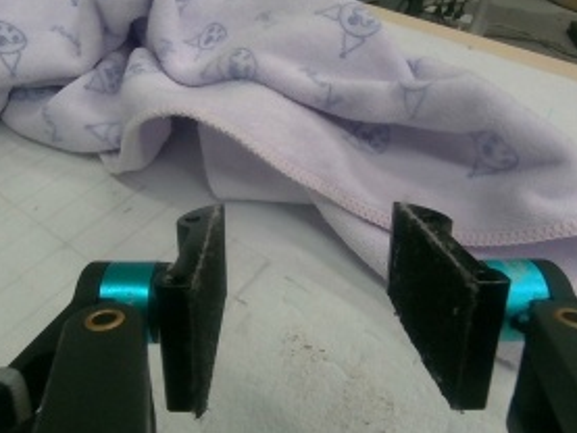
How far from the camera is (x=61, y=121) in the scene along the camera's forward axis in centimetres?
23.0

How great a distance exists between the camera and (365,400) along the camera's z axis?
15.8cm

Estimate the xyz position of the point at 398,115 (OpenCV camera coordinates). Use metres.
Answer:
(0.047, -0.043, 0.196)

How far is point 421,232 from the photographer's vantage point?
0.09 meters

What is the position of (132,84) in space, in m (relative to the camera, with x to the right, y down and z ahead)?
(-0.073, -0.062, 0.208)

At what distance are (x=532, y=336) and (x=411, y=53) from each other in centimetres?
31.0

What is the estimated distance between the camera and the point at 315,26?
211 millimetres

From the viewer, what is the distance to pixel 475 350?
74 mm

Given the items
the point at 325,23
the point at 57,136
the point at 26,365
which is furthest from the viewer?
the point at 57,136

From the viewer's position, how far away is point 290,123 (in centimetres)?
19.8

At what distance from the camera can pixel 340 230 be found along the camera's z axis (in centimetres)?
19.7

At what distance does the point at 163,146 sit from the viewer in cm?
24.7

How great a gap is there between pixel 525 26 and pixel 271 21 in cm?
208.9

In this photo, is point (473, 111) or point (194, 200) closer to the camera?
point (473, 111)

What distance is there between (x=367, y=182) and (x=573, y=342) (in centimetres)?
14.1

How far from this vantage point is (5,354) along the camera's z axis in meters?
0.16

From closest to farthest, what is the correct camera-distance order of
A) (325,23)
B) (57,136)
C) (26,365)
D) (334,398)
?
(26,365)
(334,398)
(325,23)
(57,136)

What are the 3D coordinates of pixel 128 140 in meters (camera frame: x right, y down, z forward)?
(-0.074, -0.035, 0.205)

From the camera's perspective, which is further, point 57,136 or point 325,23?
point 57,136

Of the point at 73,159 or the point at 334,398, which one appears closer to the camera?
the point at 334,398

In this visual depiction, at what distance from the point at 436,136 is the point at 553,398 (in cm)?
15.3

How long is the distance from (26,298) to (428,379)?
6.23 inches

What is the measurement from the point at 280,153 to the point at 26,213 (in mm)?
125
